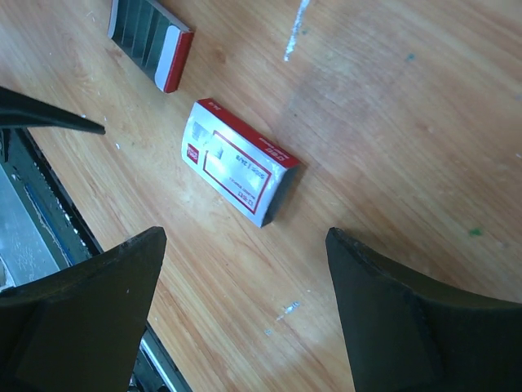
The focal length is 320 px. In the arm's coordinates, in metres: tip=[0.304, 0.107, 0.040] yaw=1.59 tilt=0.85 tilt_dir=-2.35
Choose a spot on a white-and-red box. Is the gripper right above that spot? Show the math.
White-and-red box: at (250, 171)
Going straight down, the gripper lands at: (271, 222)
Offset right in the image: about -0.010 m
Offset up in the image: about 0.027 m
Image right, in the arm's axes = (cos(yaw), sin(yaw)) = (cos(1.59), sin(1.59)) = (-0.019, 1.000)
Image up, in the arm's axes = (-sin(yaw), cos(yaw)) = (-1.000, -0.019)
Move = offset right * image right + offset up * image up = -0.010 * (-0.019, 1.000) + 0.027 * (-1.000, -0.019) = (-0.027, -0.011) m
New position = tip + move = (0.304, 0.107) + (-0.027, -0.011) = (0.277, 0.096) m
Distance to move = sqrt((-0.027)^2 + (-0.011)^2) = 0.029 m
Lined up (within 0.02 m)? 0.029 >= 0.02, so no
